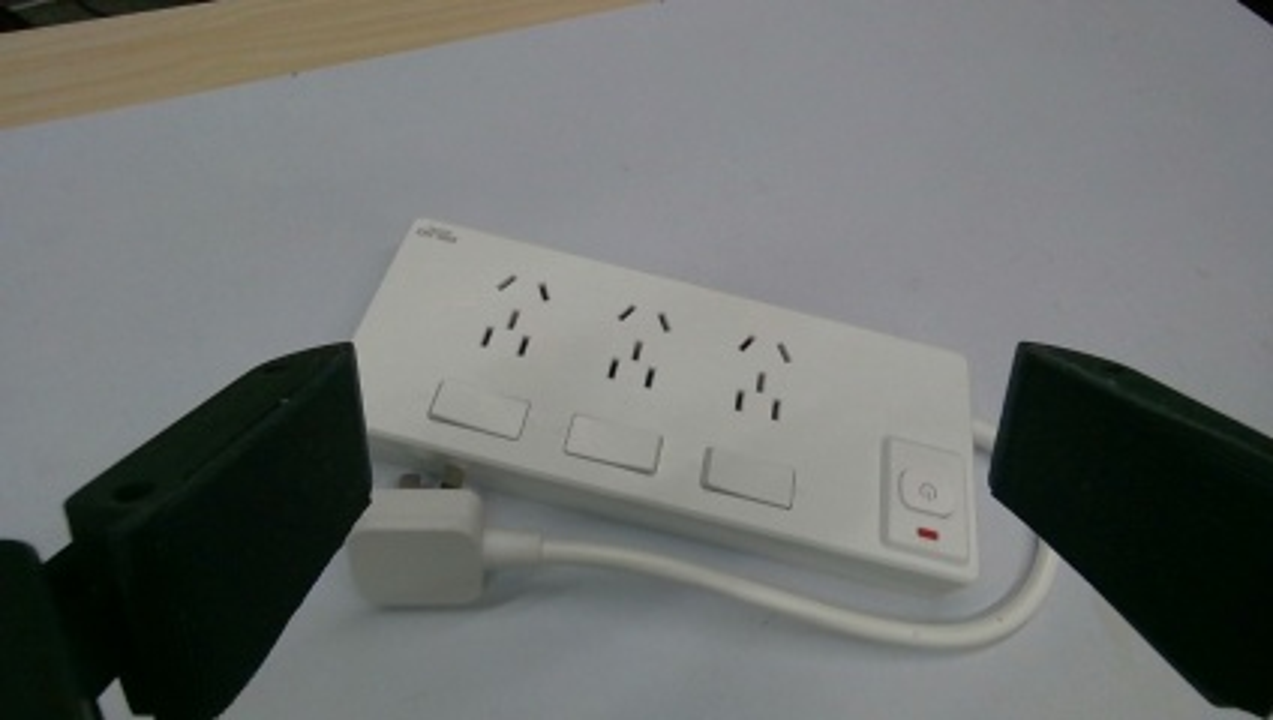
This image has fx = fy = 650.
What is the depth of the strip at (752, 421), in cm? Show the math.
Actual span ≈ 20.9 cm
Edges: (361, 324), (970, 476)
Span in pixels = sqrt((970 - 361)^2 + (476 - 324)^2) = 628 px
Distance from the camera = focal length * actual span / span in pixels = 650 * 20.9 / 628 = 21.6 cm
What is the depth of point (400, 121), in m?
0.297
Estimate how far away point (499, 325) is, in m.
0.224
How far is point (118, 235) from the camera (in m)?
0.250
